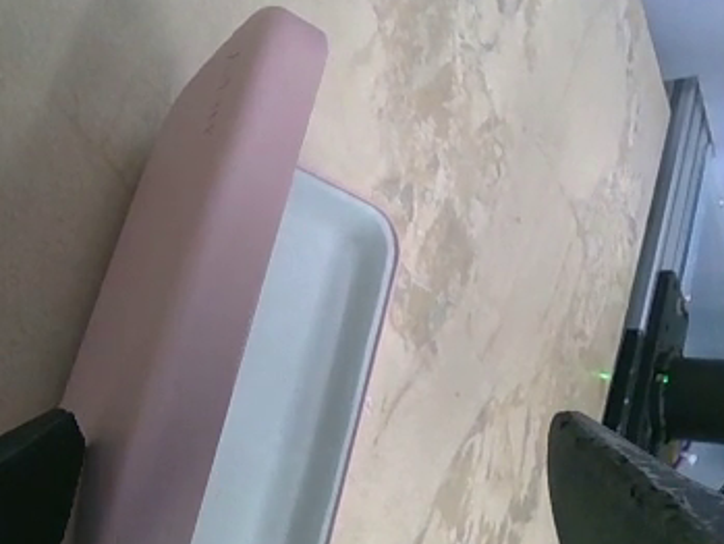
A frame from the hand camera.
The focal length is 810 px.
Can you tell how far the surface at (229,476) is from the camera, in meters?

0.242 m or so.

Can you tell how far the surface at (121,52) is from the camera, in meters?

0.215 m or so.

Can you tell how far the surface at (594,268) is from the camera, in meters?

0.528 m or so.

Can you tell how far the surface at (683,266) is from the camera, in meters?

0.694 m or so.

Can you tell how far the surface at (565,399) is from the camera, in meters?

0.484 m or so.

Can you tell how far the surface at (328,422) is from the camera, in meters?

0.269 m or so.

